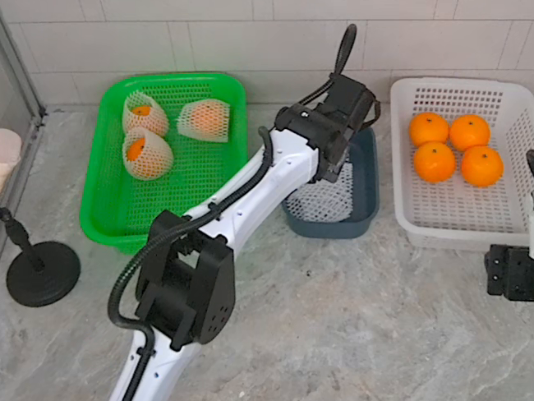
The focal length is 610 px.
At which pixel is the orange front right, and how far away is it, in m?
(421, 127), 1.132 m
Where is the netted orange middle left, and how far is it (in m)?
(147, 154), 1.045 m
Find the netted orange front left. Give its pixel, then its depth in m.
(434, 162), 1.078 m
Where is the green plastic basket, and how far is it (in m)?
(119, 206), 1.057 m
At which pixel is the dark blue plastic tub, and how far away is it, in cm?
(363, 214), 104.1 cm
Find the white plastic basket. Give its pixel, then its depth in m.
(456, 215), 1.057 m
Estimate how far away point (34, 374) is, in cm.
87.5
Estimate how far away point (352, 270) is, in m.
0.99
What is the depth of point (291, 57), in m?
1.18
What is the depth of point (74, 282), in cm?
96.6
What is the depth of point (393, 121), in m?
1.07
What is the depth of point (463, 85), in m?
1.14
